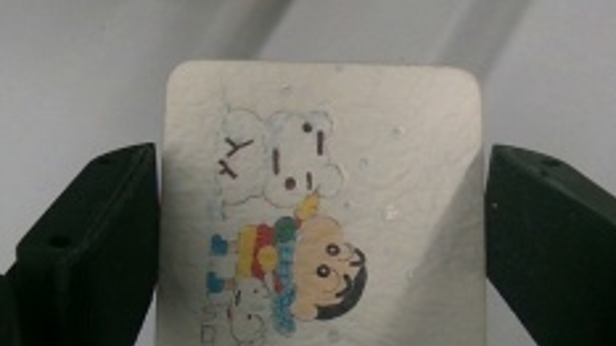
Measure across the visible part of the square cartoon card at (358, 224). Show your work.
Physical span ≈ 5.6 cm
Endpoints: (163, 222), (483, 226)
Span in pixels = √((483 − 163)² + (226 − 222)²) = 320 px
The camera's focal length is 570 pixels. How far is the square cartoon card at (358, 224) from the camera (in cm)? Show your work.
Depth = focal length × physical span ÷ span in pixels = 570 × 5.6 ÷ 320 = 10.0 cm
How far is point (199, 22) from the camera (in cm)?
19.9
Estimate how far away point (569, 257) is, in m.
0.080
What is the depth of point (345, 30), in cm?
19.2
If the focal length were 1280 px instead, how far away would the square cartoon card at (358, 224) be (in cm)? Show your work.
Depth = focal length × physical span ÷ span in pixels = 1280 × 5.6 ÷ 320 = 22.4 cm
